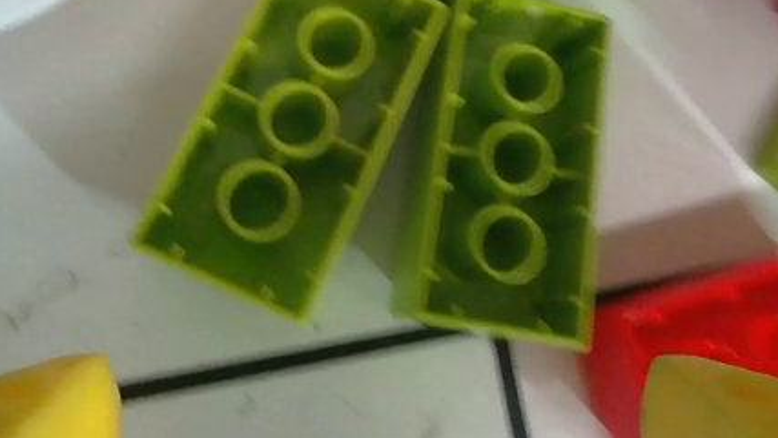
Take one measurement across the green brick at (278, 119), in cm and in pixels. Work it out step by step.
Physical size ≈ 3.2 cm
Edge pixels: (214, 87), (380, 170)
Apparent size = √((380 - 214)² + (170 - 87)²) = 186 px
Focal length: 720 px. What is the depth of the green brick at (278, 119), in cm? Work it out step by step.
Distance from the camera = focal length · physical size / apparent size = 720 · 3.2 / 186 = 12.4 cm
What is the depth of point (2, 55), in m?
0.140
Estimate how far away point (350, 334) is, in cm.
14.0
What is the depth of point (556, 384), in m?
0.146
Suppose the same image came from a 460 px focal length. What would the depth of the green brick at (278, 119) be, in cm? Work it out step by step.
Distance from the camera = focal length · physical size / apparent size = 460 · 3.2 / 186 = 7.9 cm
